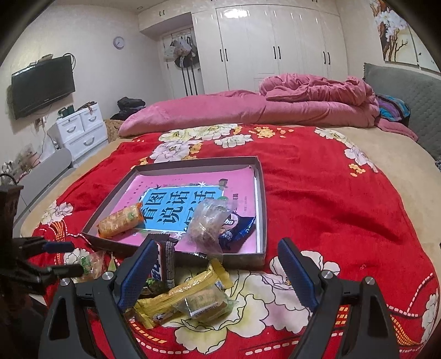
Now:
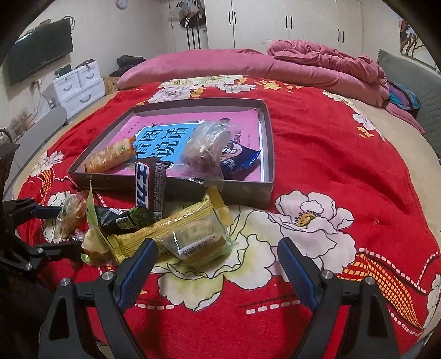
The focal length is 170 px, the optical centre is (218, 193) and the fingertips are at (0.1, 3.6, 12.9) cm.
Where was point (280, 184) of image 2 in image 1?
[273, 246]
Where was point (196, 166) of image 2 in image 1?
[199, 243]
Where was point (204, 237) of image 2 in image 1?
[210, 304]
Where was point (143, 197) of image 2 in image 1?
[157, 268]
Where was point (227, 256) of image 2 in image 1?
[229, 313]
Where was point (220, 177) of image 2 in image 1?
[219, 252]
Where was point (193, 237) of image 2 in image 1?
[200, 304]
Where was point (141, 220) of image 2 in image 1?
[157, 288]
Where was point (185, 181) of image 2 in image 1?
[191, 255]
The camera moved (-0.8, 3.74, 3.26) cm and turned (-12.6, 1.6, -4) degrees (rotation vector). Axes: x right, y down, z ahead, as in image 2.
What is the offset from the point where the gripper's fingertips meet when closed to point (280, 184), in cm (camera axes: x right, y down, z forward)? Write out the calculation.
Match in image 1: (273, 246)
Lens distortion: too large to triangulate
Depth ≈ 18.4 cm
Right of the camera ≈ 7.1 cm
Down from the camera ≈ -1.0 cm
Offset = (right, down, depth) - fingertips = (7.1, -1.0, 18.4) - (0.1, 3.6, 12.9) = (7.0, -4.6, 5.5) cm
Is that point where the fingertips would close? no
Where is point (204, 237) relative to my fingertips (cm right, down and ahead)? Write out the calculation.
Match in image 1: (210, 304)
Lens distortion: too large to triangulate
Depth ≈ 11.3 cm
Right of the camera = (x - centre x) · depth / focal length = (204 - 218) · 11.3 / 170 = -0.9 cm
Down from the camera = (y - centre y) · depth / focal length = (237 - 193) · 11.3 / 170 = 2.9 cm
Offset = (right, down, depth) - fingertips = (-0.9, 2.9, 11.3) - (0.1, 3.6, 12.9) = (-1.0, -0.7, -1.6) cm
Is that point where the fingertips would close? maybe
